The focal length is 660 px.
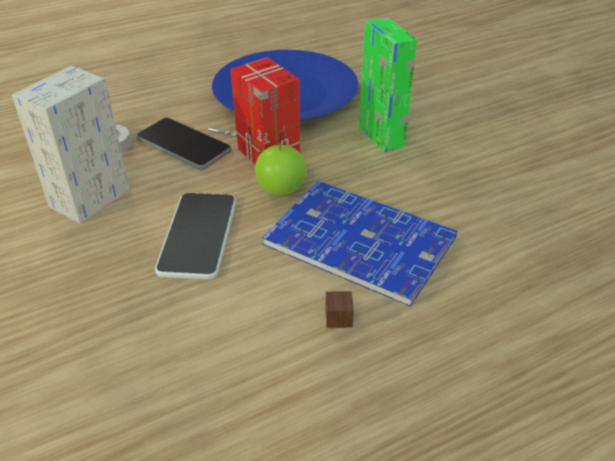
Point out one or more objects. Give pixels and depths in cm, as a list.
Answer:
- phone [184,143]: 99.0 cm
- box [73,141]: 80.0 cm
- cube [339,310]: 70.8 cm

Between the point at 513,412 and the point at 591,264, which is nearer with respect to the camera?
the point at 513,412

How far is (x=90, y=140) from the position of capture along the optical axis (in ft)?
2.698

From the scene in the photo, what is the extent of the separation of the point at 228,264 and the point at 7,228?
302 millimetres

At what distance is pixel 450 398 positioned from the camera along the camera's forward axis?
25.89 inches

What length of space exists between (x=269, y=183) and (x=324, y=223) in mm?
95

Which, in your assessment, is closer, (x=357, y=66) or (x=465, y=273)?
(x=465, y=273)

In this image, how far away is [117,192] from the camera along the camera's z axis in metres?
0.898

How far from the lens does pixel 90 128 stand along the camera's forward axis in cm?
81.5

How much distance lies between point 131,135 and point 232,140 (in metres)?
0.160

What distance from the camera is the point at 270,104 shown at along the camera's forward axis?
2.879 feet

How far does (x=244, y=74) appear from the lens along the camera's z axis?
0.893m

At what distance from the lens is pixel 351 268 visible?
78.2 cm

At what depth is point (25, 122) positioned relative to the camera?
792 mm

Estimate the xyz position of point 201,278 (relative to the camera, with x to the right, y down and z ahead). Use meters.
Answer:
(-0.127, 0.057, 0.782)

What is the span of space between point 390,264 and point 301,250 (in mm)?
109

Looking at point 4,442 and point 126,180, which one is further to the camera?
point 126,180

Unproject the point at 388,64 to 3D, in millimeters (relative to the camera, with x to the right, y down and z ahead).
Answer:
(111, -228, 898)
